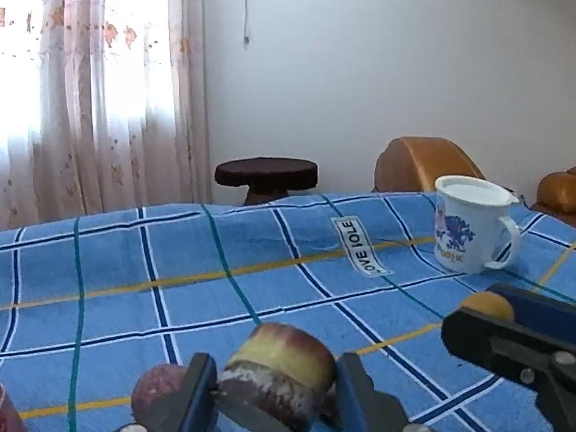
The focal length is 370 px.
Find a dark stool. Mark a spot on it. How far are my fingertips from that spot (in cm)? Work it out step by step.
Where the fingertips would meet: pixel (274, 366), depth ~ 13.1 cm
Dark stool: pixel (271, 177), depth ~ 202.6 cm
Forward = object depth - fingertip depth = 202.6 - 13.1 = 189.5 cm
Right of the fingertips ~ -2.3 cm
Down from the fingertips ~ -54.1 cm
Straight-line distance = sqrt(forward**2 + right**2 + down**2) = sqrt(189.5**2 + (-2.3)**2 + (-54.1)**2) = 197.1 cm
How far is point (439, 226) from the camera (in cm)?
41.0
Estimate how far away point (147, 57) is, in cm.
171.2
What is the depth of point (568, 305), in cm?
11.4
